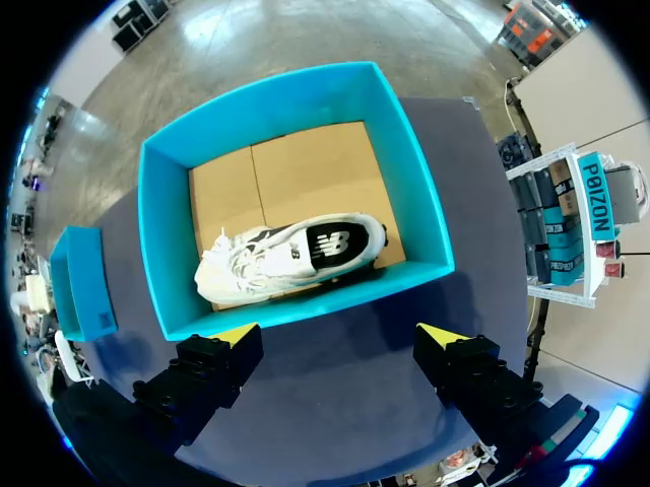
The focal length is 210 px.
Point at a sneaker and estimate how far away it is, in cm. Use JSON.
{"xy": [249, 268], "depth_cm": 24.5}
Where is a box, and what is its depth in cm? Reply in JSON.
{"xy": [291, 178], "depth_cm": 33.9}
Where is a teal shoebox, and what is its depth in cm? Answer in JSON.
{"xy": [291, 101], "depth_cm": 25.8}
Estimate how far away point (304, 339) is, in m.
0.341
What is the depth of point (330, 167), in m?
0.343
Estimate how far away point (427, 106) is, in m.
0.360
